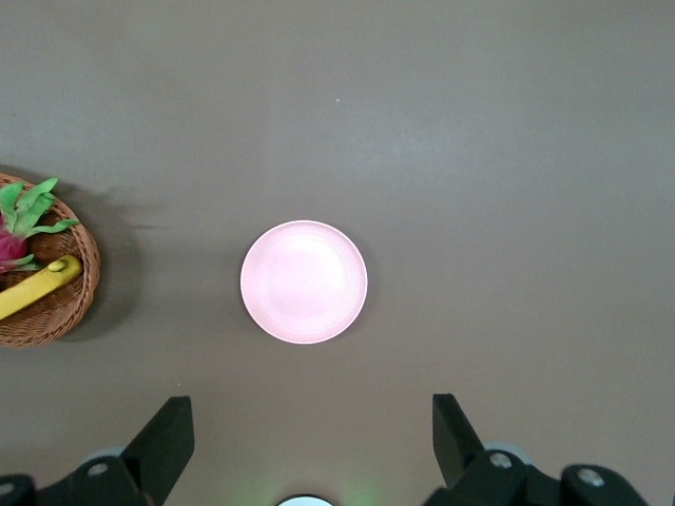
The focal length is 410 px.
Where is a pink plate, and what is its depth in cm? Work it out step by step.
Location: (303, 271)
Edges: (240, 281), (366, 281)
Apparent span = 366 - 240 = 126 px
Physical span ~ 19.6 cm
Distance = focal length * physical span / apparent span = 410 * 19.6 / 126 = 63.8 cm
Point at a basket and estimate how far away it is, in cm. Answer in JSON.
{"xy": [47, 318], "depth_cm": 62.3}
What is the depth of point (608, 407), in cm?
70.4
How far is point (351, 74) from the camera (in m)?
0.613
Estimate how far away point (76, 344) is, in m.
0.662
